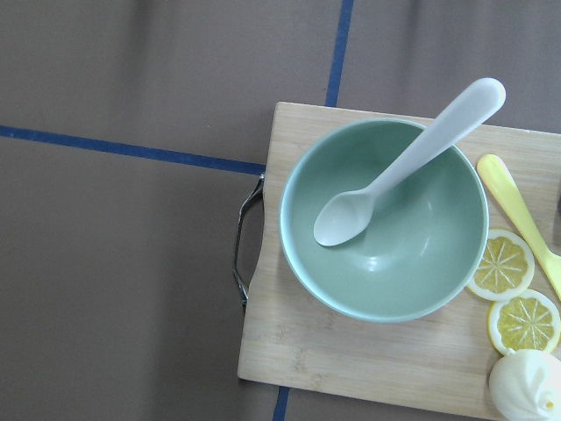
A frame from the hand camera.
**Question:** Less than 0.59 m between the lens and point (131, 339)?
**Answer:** yes

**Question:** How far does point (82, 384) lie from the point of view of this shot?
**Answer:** 0.366 m

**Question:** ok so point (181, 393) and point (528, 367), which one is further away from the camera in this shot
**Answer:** point (181, 393)

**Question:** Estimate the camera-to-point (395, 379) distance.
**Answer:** 0.335 m

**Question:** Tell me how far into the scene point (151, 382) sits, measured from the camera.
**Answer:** 0.362 m

